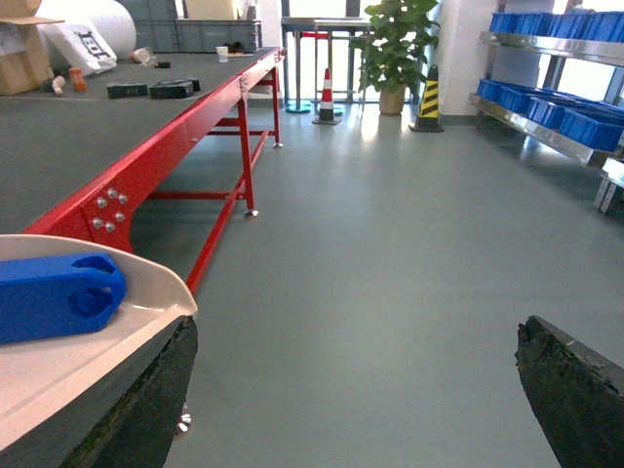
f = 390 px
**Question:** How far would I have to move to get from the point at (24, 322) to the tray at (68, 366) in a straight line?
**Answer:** approximately 4.4 cm

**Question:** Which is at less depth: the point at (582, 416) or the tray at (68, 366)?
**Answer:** the point at (582, 416)

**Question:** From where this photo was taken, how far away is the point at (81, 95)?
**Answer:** approximately 148.0 cm

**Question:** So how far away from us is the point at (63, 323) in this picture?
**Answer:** approximately 25.6 cm

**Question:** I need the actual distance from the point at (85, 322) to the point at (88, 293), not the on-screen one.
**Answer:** approximately 1.9 cm

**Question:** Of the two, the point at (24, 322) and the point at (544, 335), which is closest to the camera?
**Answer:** the point at (544, 335)

